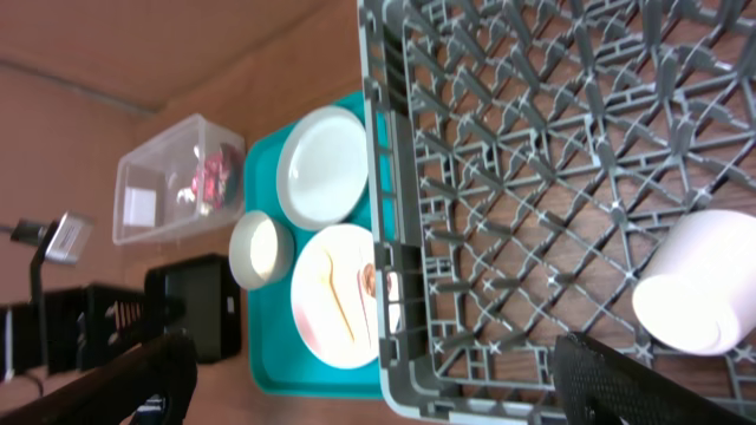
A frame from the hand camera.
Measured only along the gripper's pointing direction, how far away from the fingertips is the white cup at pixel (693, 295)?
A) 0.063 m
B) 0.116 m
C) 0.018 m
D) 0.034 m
B
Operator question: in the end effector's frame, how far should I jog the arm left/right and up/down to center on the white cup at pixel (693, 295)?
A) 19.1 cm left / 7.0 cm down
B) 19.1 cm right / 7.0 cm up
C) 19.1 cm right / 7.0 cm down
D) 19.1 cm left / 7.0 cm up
C
